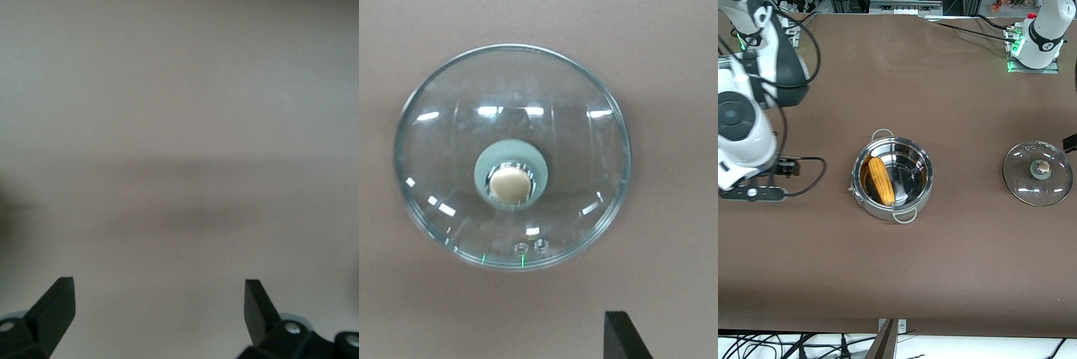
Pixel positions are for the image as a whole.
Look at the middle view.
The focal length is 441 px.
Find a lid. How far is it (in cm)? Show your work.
Pixel: (478, 123)
Endpoints: (394, 157), (631, 157)
Apparent size = 631 − 394 = 237 px
Physical size ≈ 23.7 cm
Depth = focal length × physical size ÷ apparent size = 441 × 23.7 ÷ 237 = 44.1 cm
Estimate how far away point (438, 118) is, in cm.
43.3
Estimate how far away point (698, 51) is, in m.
0.402
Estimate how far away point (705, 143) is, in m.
0.430
